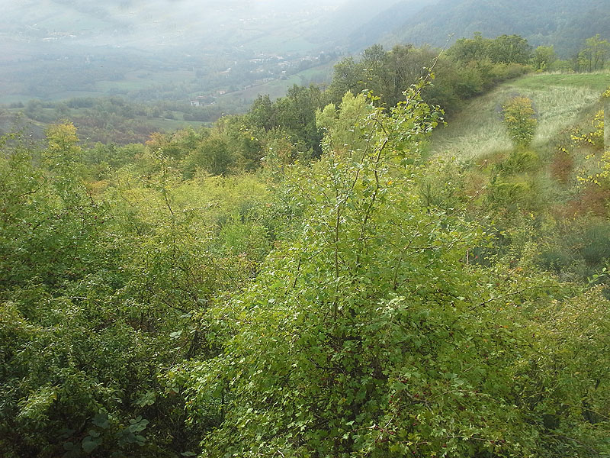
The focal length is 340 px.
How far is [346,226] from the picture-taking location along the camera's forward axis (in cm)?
385

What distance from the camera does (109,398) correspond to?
3955mm

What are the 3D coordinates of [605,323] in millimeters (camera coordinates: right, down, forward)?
(4028, 1261, 4574)

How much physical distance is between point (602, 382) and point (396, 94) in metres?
41.0

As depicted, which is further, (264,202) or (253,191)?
(253,191)

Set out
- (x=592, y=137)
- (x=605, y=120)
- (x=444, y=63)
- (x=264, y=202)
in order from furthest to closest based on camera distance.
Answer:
(x=444, y=63)
(x=605, y=120)
(x=592, y=137)
(x=264, y=202)

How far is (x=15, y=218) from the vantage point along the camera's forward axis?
601 cm

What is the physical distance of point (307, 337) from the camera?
3342mm

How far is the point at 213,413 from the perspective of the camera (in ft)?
15.3

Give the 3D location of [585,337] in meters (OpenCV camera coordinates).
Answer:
(3.70, 1.44, 4.52)

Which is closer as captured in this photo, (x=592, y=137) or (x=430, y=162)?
(x=430, y=162)

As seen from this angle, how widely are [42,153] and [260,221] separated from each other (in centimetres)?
741

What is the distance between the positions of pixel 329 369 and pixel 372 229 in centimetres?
157

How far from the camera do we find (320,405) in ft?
11.6

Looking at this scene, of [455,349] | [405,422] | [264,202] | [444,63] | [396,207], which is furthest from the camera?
[444,63]

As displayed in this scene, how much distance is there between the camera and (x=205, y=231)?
25.8 ft

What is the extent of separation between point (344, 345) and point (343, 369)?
0.55 m

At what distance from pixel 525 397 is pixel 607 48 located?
92.2 meters

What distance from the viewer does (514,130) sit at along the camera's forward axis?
2431cm

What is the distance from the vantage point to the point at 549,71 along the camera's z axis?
48.3m

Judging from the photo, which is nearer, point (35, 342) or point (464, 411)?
point (464, 411)

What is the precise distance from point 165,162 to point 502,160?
20987mm

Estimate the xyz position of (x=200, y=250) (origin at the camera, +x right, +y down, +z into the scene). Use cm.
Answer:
(-199, 41, 652)
